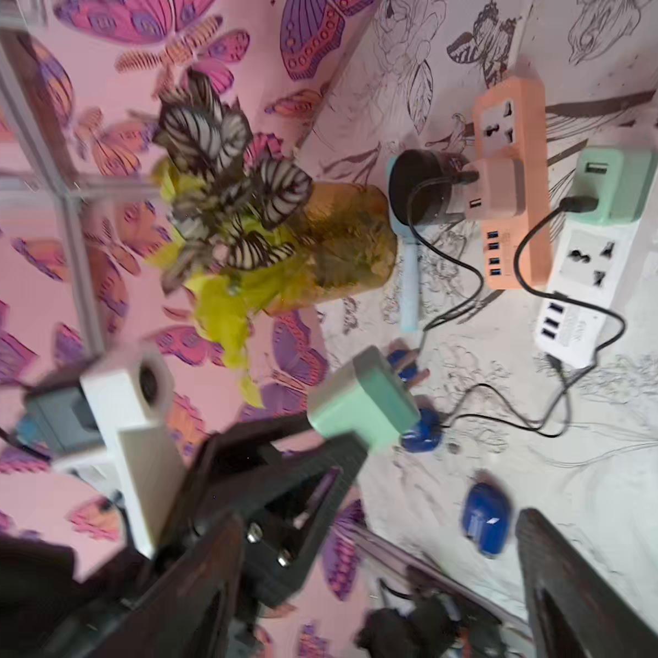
### Relative to the gripper's current aim, how far over and up or down is the green plug adapter near (615, 172)? Answer in a sentence.
The horizontal and vertical correction to target the green plug adapter near (615, 172) is 0.128 m right and 0.066 m up.

### what is distance of the green plug adapter near (615, 172) to the camera
Answer in a sentence.
The photo places the green plug adapter near (615, 172) at a depth of 0.202 m.

